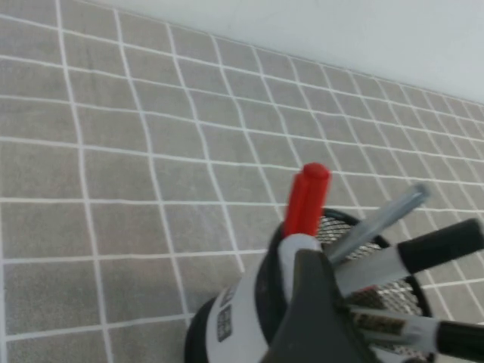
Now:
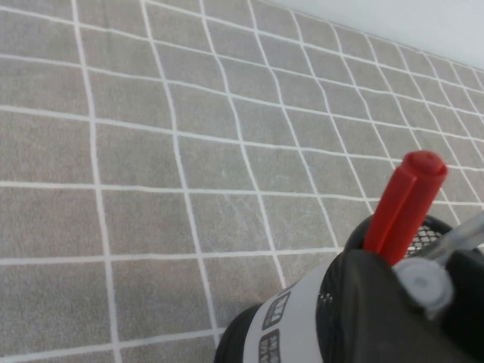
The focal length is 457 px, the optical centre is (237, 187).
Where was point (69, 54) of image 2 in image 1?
[59, 92]
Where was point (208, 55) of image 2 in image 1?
[179, 89]
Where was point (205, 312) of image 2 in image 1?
[177, 300]
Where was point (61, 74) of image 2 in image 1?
[54, 110]
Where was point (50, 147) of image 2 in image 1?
[46, 170]
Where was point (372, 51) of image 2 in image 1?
[326, 79]
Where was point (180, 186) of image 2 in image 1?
[155, 199]
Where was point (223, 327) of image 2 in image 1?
[193, 313]
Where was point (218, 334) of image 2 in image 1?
[189, 318]
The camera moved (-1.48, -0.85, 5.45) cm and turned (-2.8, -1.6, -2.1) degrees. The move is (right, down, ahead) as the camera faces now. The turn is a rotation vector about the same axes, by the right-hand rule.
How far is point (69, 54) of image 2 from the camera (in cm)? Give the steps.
In image 1: (59, 92)
Lens distortion: small
With the camera's turn undone = (59, 92) rotated by (2.8, 1.6, 2.1) degrees = (76, 63)
Disparity in y = 63 - 54 = 9 px, too small to triangulate
Depth by eye ≈ 28.1 cm
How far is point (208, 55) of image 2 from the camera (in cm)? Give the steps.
In image 1: (179, 89)
Lens distortion: small
With the camera's turn undone = (179, 89) rotated by (2.8, 1.6, 2.1) degrees = (195, 64)
Disparity in x = 195 - 208 = -13 px
Pixels from centre = 195 - 237 = -42 px
Depth = (focal length × move right - pixels from centre × move ahead) / disparity = (457 × (-1.48) - (-42) × 5.45) / (-13) = (-676.36 - (-228.9)) / (-13) = -447.46 / (-13) = 34.4 cm
